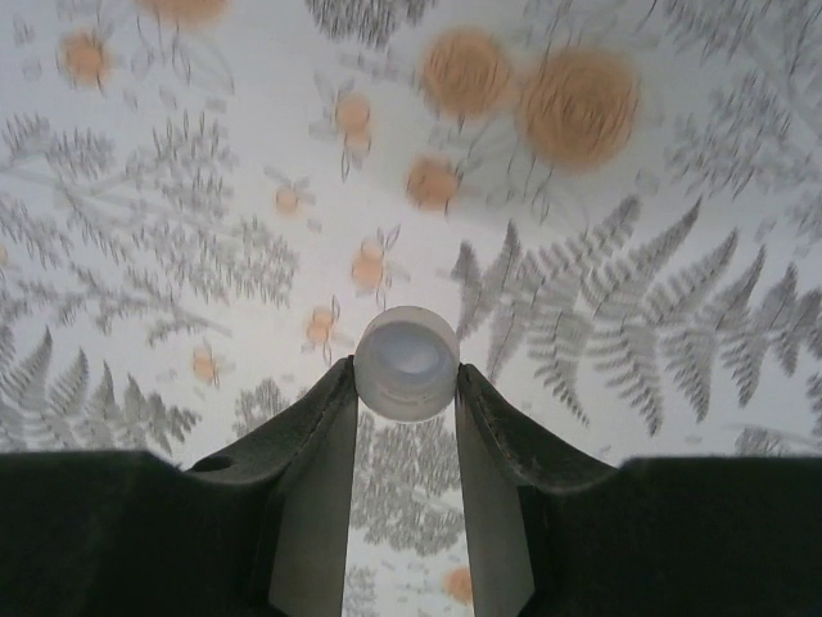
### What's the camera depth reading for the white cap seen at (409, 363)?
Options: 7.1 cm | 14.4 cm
14.4 cm

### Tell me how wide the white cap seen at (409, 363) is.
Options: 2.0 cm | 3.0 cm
3.0 cm

